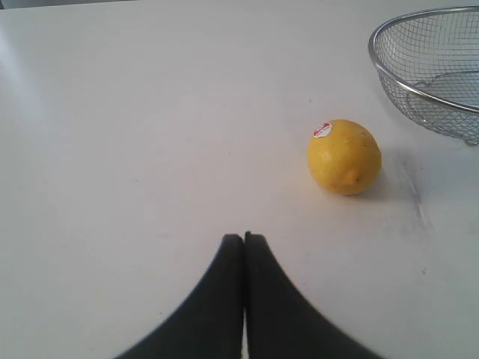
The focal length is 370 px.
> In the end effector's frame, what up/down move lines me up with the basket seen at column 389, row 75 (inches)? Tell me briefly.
It's 1.2 in up.
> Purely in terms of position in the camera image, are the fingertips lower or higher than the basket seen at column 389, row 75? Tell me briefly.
The fingertips are lower in the camera image.
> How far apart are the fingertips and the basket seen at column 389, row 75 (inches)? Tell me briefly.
10.0 in away.
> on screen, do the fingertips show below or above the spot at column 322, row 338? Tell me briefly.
In the 2D image, the fingertips are above the spot at column 322, row 338.
